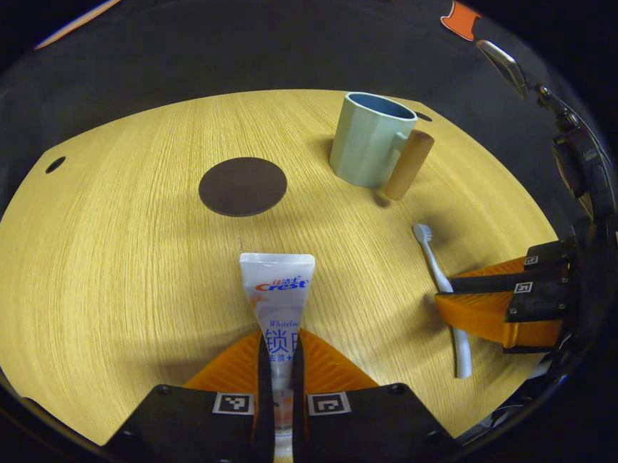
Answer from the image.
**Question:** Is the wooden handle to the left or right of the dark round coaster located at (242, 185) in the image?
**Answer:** right

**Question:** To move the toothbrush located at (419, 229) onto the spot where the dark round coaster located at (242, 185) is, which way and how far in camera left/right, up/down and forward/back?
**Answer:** left: 0.196 m, up: 0.057 m, forward: 0.032 m

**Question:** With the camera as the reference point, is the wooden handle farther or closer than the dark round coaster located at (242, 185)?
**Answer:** closer

